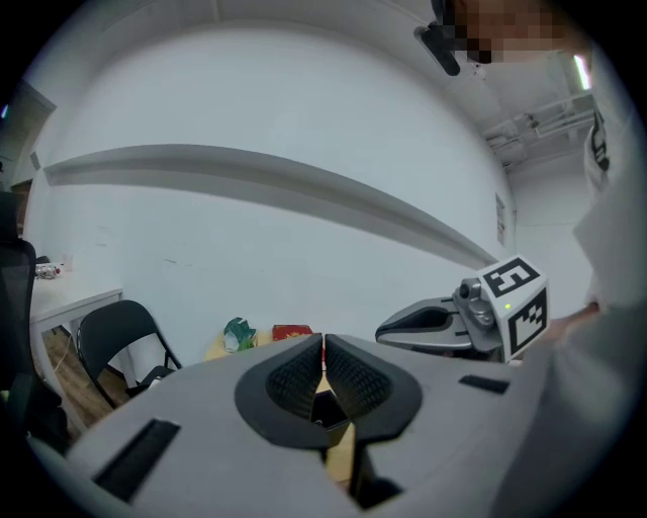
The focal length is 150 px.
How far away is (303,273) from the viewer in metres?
0.72

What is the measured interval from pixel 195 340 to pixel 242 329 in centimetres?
34.3

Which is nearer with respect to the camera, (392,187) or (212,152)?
(212,152)

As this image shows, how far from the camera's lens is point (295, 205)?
688 millimetres

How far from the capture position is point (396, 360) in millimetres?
60

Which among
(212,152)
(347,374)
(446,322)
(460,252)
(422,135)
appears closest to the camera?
(347,374)

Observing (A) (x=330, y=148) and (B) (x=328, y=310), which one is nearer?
(A) (x=330, y=148)

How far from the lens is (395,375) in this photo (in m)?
0.05

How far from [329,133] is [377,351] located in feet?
2.52

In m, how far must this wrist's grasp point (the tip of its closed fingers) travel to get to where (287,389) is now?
0.06

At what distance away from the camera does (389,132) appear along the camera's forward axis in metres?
0.65

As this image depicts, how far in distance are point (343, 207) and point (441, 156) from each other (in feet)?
2.75

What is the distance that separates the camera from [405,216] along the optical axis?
82.4cm

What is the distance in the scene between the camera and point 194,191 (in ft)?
1.83

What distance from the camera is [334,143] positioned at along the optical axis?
56.1 centimetres

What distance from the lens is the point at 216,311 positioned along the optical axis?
24.23 inches

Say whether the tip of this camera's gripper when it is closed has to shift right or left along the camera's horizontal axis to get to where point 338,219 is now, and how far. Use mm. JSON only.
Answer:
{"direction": "right", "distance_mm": 64}

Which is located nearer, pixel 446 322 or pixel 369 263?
pixel 446 322

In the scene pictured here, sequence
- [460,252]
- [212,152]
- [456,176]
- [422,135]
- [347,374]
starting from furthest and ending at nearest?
1. [460,252]
2. [456,176]
3. [422,135]
4. [212,152]
5. [347,374]

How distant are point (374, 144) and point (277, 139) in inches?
17.85

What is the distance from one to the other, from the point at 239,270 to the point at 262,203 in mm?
323

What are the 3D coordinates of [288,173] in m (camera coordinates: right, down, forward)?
(-0.158, -0.385, 0.624)

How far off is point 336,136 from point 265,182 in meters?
0.38

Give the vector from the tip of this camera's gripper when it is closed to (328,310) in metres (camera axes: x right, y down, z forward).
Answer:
(0.014, 0.210, 0.651)

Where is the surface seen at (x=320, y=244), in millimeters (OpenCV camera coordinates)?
(-14, -72, 732)

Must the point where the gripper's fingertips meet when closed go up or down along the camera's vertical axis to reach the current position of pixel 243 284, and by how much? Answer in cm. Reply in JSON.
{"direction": "down", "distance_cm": 6.4}

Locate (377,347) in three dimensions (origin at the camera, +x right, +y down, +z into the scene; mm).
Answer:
(30, 50, 77)
